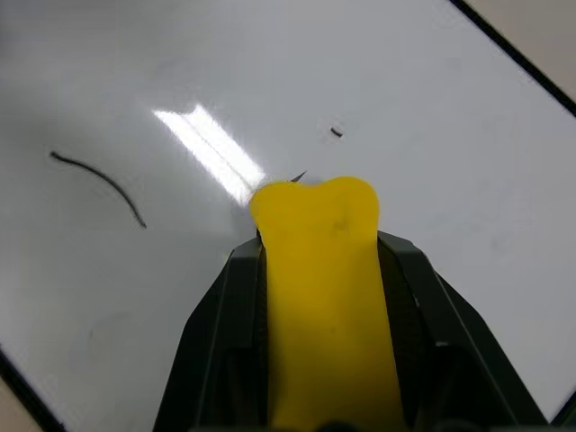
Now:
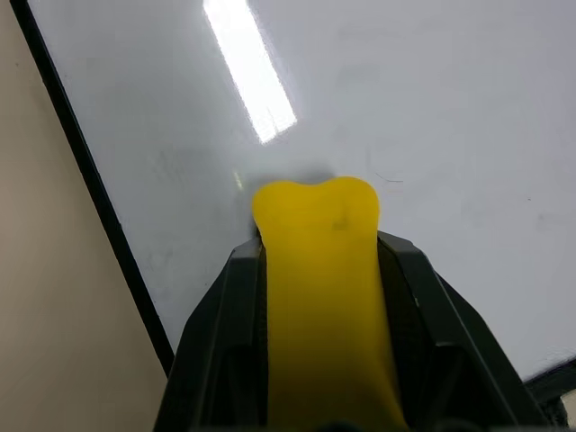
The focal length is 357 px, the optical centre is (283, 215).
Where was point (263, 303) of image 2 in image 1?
on the gripper
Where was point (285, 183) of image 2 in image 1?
moved
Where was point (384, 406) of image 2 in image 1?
on the gripper
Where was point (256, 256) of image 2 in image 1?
on the gripper
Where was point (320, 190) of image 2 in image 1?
moved
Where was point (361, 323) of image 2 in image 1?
moved
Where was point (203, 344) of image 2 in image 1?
on the gripper
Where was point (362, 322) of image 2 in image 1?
moved
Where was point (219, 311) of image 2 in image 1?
on the gripper
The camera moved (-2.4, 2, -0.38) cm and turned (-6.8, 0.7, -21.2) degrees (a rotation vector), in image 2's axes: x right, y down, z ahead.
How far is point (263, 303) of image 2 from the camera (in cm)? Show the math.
Match in image 1: it moves with the camera, so can't triangulate
Estimated depth ≈ 7.6 cm
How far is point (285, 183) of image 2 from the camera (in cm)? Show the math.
Match in image 1: it moved, so can't triangulate
Estimated depth ≈ 9.6 cm
